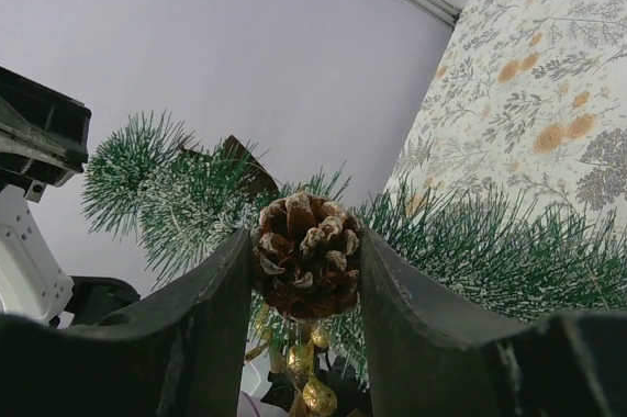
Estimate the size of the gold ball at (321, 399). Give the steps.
Physical size ≈ 1.9 cm
Edges: (304, 387), (335, 410)
Size in pixels = √((335 - 304)² + (410 - 387)²) = 39 px
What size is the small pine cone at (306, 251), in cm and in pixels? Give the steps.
Physical size ≈ 4.0 cm
Edges: (306, 193), (306, 320)
Size in pixels = 320 - 193 = 127 px
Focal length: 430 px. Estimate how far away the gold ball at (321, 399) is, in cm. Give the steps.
Distance = focal length · physical size / size in pixels = 430 · 1.9 / 39 = 20.9 cm
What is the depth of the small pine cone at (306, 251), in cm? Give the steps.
Distance = focal length · physical size / size in pixels = 430 · 4.0 / 127 = 13.5 cm
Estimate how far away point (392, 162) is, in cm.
96.3
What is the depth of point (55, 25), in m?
0.79
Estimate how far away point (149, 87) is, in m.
0.83
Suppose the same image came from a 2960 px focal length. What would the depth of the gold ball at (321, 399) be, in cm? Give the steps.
Distance = focal length · physical size / size in pixels = 2960 · 1.9 / 39 = 144.2 cm
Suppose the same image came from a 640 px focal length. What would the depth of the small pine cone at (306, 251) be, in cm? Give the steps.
Distance = focal length · physical size / size in pixels = 640 · 4.0 / 127 = 20.2 cm
